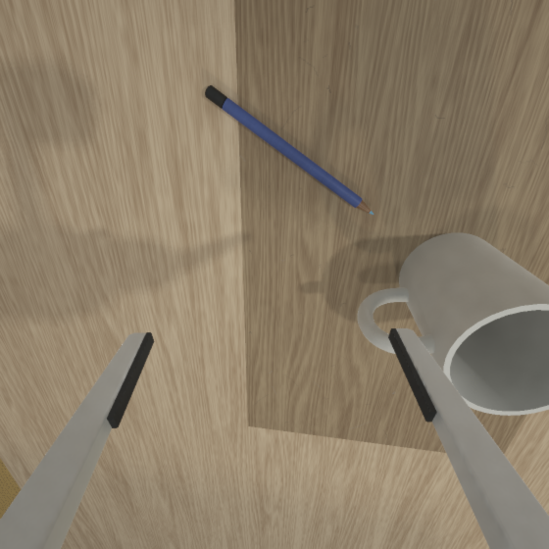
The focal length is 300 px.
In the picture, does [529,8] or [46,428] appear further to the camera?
[46,428]

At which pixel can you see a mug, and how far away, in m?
(465, 300), 0.150 m

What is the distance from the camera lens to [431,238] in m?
0.214

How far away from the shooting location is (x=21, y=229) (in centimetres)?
25.8

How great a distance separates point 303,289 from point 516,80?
0.183m

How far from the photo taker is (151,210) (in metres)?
0.233

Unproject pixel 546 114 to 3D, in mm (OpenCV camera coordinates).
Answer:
(158, -93, 174)

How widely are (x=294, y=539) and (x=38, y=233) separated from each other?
0.511 m

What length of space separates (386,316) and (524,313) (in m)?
0.088

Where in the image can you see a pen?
(284,148)

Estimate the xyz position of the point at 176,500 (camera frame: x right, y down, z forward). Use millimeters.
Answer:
(-140, 323, 428)

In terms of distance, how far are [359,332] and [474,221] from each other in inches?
4.74

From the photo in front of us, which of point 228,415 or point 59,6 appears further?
point 228,415

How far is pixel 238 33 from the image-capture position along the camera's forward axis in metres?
0.176

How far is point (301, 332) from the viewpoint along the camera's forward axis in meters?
0.267

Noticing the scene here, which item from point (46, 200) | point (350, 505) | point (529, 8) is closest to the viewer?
point (529, 8)

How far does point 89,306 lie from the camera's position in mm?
286

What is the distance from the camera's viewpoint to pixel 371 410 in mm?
298

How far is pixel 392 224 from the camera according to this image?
8.41 inches
